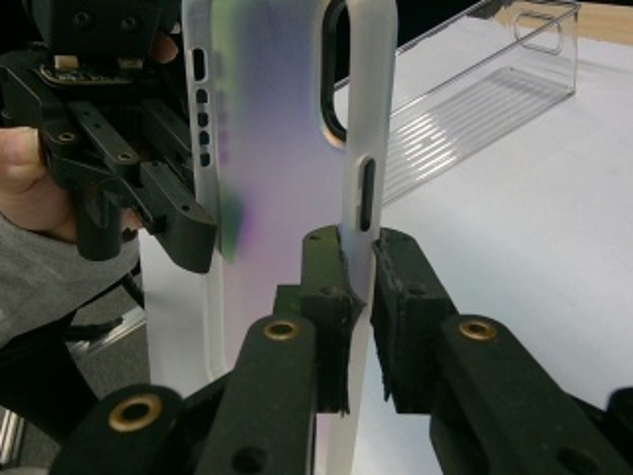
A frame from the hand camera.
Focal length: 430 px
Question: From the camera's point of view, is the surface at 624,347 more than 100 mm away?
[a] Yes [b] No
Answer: a

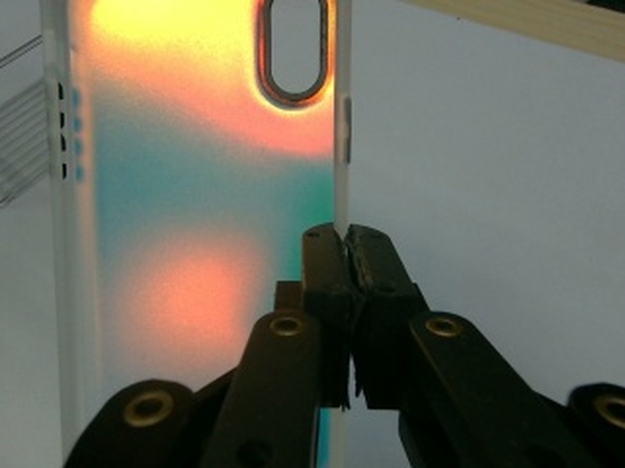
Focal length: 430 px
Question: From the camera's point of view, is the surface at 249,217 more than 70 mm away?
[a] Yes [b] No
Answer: a

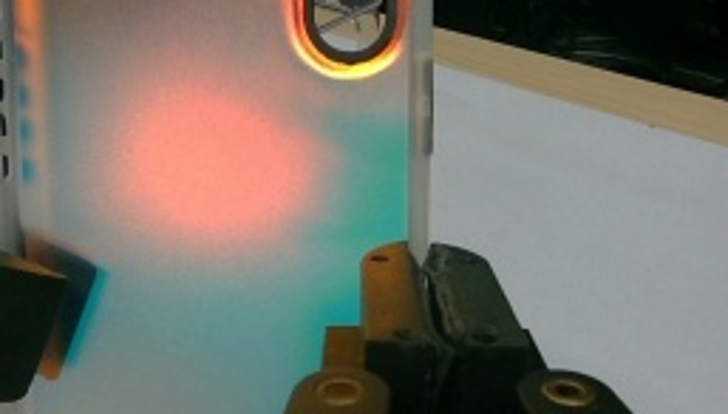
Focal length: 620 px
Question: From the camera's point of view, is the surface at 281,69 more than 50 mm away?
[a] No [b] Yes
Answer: b

